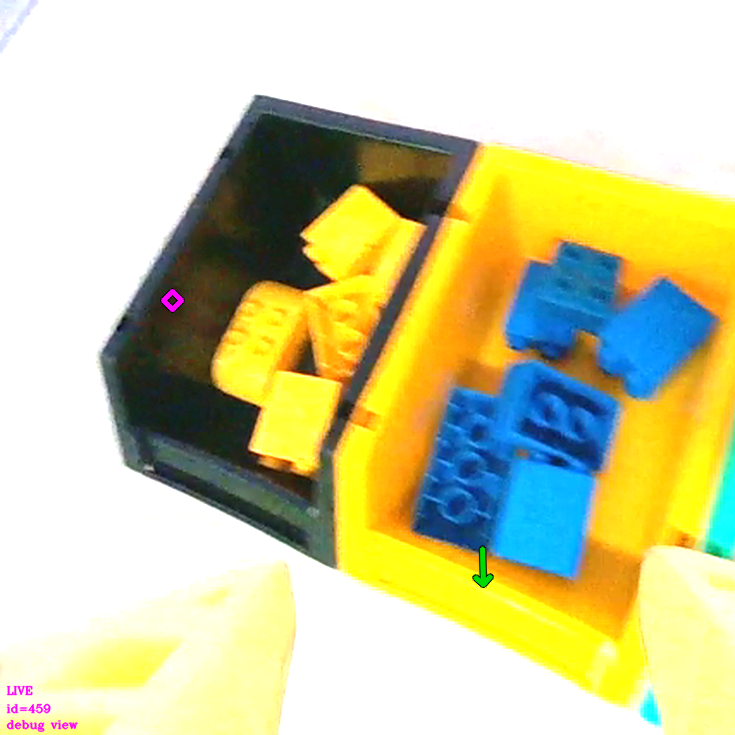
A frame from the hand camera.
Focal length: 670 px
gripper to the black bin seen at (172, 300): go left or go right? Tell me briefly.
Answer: The answer is left.
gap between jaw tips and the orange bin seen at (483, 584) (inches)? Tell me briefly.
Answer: It measures 6.4 inches.
